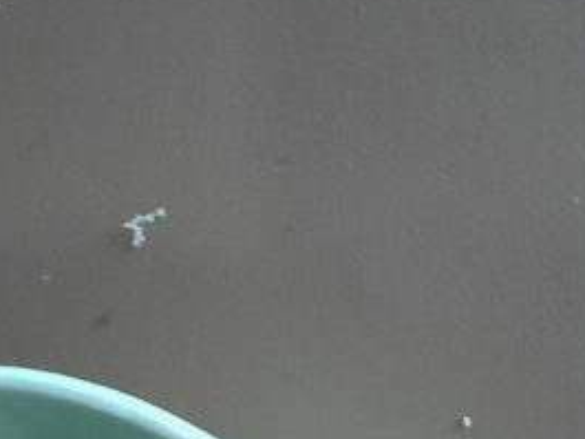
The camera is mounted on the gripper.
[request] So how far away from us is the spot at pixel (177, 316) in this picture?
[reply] About 20.1 centimeters.
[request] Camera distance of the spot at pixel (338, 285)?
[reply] About 19.5 centimeters.
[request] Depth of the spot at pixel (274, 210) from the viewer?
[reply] About 19.9 centimeters.
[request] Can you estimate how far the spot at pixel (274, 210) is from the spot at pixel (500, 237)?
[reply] About 4.4 centimeters.
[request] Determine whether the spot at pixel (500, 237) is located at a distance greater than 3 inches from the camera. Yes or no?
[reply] Yes.
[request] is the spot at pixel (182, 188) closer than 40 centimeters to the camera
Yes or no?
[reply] Yes.
